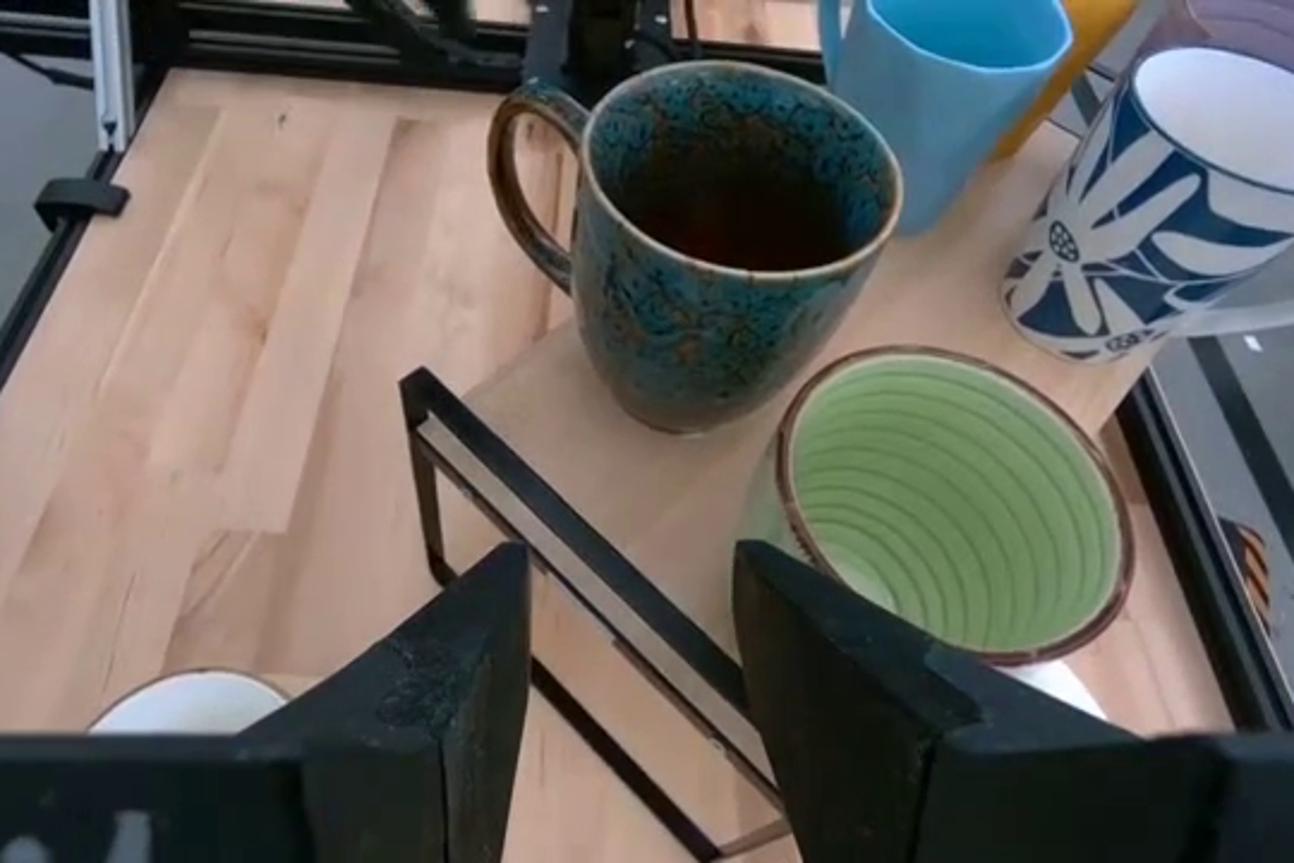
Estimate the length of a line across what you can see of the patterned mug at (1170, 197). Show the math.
Real size ~ 10.8 cm
Edges: (1170, 51), (1170, 332)
Apparent size = 332 - 51 = 281 px
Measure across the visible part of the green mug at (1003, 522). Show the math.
Real size ~ 8.7 cm
Edges: (788, 408), (1127, 588)
Apparent size = sqrt((1127 - 788)**2 + (588 - 408)**2) = 384 px
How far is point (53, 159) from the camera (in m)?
0.681
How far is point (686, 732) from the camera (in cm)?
40.1
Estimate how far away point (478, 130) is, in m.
0.630
